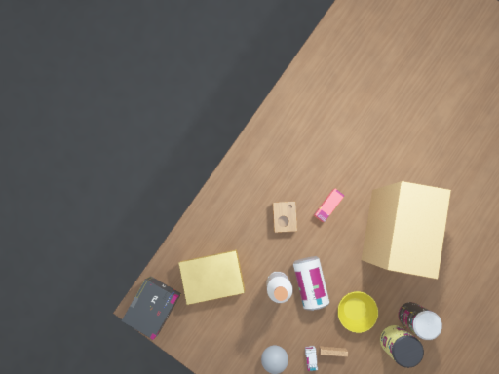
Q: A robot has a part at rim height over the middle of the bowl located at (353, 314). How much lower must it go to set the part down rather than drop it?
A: roughly 37 millimetres
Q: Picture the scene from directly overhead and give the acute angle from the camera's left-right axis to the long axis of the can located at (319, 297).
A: roughly 77°
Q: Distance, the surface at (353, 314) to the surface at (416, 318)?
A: roughly 170 millimetres
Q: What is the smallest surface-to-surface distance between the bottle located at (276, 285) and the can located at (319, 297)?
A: roughly 20 millimetres
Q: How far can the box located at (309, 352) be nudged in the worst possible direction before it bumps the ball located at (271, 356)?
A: roughly 47 millimetres
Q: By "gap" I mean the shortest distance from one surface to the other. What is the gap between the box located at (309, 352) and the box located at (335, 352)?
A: roughly 11 millimetres
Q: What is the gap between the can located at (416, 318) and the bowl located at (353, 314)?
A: roughly 60 millimetres
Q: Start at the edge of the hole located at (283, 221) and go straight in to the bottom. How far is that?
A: roughly 24 millimetres
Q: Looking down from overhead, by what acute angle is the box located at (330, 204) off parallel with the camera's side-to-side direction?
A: roughly 52°
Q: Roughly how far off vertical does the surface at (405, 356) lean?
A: roughly 90°
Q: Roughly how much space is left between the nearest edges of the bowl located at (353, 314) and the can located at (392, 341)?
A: roughly 38 millimetres
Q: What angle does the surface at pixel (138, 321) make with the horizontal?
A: roughly 0°
